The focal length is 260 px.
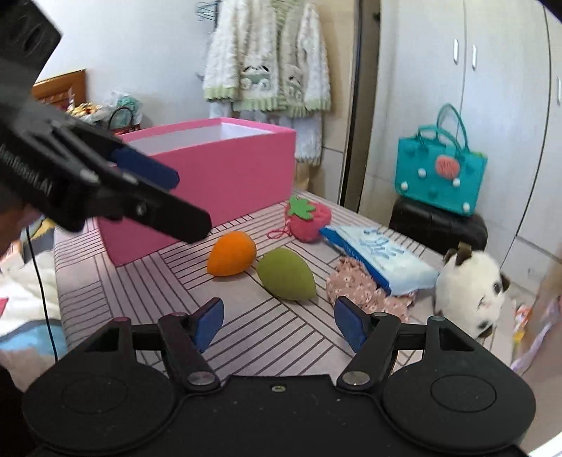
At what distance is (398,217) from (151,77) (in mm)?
1370

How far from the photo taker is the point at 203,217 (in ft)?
0.380

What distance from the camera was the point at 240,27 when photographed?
70.5 cm

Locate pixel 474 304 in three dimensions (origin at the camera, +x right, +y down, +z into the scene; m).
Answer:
(0.154, 0.048, 0.160)

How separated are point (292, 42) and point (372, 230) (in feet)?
3.227

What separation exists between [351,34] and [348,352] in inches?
49.01

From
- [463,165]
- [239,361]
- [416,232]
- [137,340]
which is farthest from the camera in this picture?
[416,232]

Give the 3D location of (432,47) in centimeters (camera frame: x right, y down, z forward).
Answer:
(54.7, -69.1, 60.6)

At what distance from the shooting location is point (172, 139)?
0.400m

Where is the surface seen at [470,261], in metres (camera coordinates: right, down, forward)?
(0.159, 0.015, 0.174)

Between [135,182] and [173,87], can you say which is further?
[173,87]

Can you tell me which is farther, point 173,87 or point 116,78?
point 173,87

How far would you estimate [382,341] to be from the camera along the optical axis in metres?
0.079

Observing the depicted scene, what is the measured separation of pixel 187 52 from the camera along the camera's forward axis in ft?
3.658

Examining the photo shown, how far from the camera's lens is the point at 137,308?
0.198 meters

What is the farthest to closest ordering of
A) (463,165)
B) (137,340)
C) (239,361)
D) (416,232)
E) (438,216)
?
(416,232)
(438,216)
(463,165)
(239,361)
(137,340)

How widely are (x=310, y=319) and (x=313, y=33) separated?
114.4cm

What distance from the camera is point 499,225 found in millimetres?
702

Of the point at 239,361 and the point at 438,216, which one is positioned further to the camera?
the point at 438,216

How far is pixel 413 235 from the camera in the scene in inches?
29.89

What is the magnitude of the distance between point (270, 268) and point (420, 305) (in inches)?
5.71

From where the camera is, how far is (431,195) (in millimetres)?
716

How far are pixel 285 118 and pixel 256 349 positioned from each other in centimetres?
117.1
